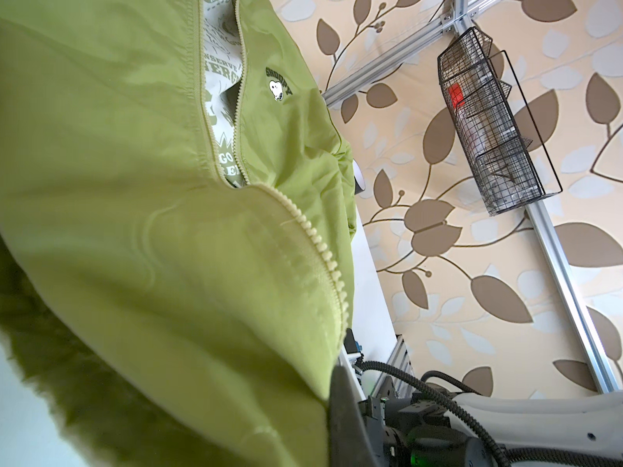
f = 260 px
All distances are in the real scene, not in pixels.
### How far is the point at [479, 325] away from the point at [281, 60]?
728 mm

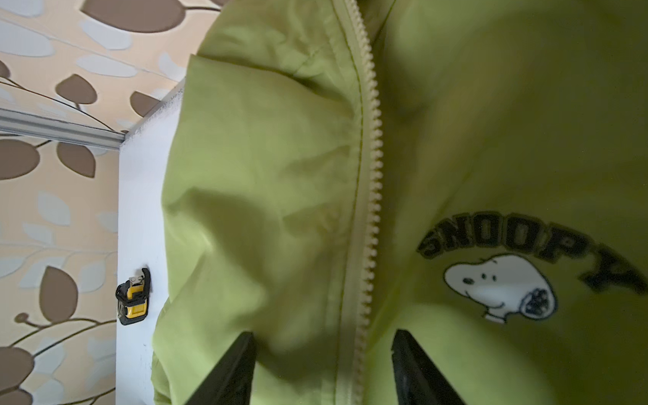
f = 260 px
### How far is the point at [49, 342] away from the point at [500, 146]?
812 mm

